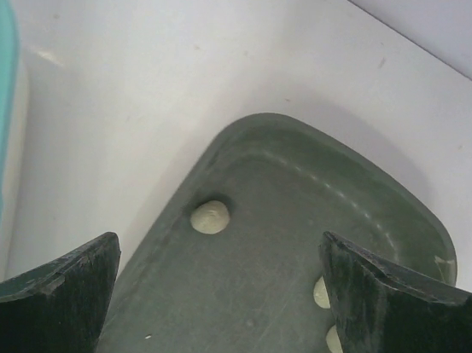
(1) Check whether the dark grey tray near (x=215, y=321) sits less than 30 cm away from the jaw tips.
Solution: Yep.
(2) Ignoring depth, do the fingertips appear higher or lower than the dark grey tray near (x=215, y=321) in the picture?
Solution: Higher.
